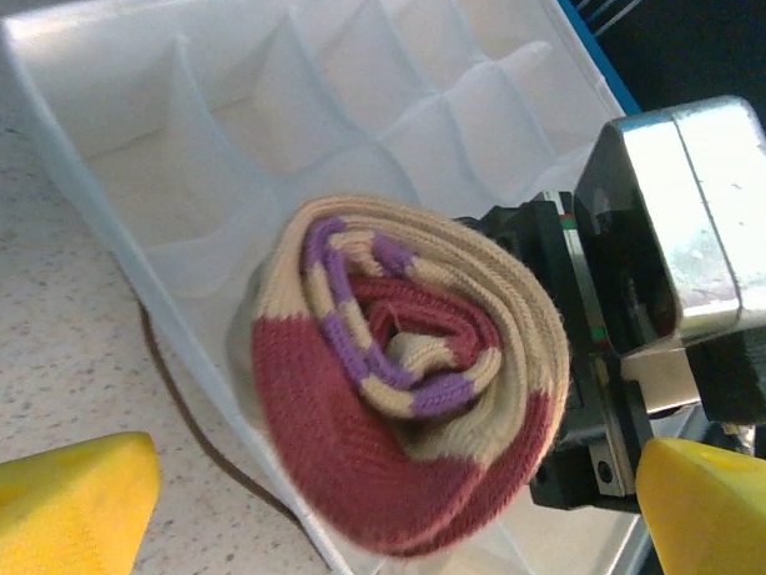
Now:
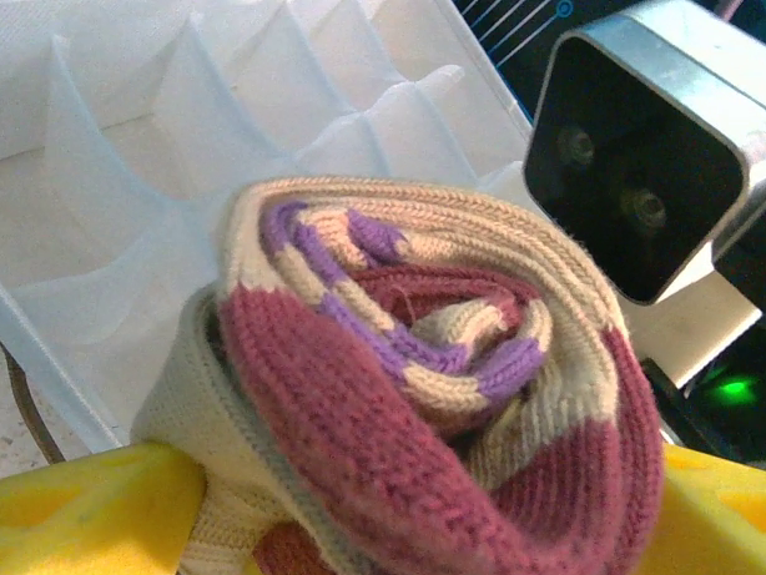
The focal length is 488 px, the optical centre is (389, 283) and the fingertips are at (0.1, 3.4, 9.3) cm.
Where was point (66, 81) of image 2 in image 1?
[185, 71]
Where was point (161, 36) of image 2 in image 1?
[264, 26]
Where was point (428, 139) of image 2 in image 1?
[507, 118]
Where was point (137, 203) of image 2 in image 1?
[241, 179]
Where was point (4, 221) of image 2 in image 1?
[136, 191]
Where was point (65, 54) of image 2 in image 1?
[185, 48]
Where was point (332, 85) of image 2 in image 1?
[416, 66]
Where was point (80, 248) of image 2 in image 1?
[195, 216]
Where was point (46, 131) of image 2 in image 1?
[168, 114]
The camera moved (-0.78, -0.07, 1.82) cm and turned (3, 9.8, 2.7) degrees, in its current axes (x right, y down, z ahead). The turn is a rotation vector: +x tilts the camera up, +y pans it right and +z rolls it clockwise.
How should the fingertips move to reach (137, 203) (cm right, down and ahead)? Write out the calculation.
In image 1: (241, 179)
Lens distortion: small
Without the rotation = (241, 179) rotated by (-3, -9.8, -2.7) degrees = (141, 209)
Shift in y = 209 - 203 = 6 px, too small to triangulate
Depth by eye ≈ 19.5 cm
Right of the camera = (x - centre x) × depth / focal length = (137 - 389) × 19.5 / 488 = -10.1 cm
Down from the camera = (y - centre y) × depth / focal length = (203 - 283) × 19.5 / 488 = -3.2 cm
Offset = (right, down, depth) - fingertips = (-10.1, -3.2, 19.5) - (0.1, 3.4, 9.3) = (-10.2, -6.6, 10.2) cm
Would closing now pinch that exact spot? no
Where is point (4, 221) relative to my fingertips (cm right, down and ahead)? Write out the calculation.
In image 1: (136, 191)
Lens distortion: small, but the shift is too small to rely on once the turn is undone
Depth by eye ≈ 23.0 cm
Right of the camera ≈ -18.4 cm
Down from the camera ≈ -3.0 cm
Offset = (right, down, depth) - fingertips = (-18.4, -3.0, 23.0) - (0.1, 3.4, 9.3) = (-18.5, -6.4, 13.7) cm
Would closing now pinch that exact spot? no
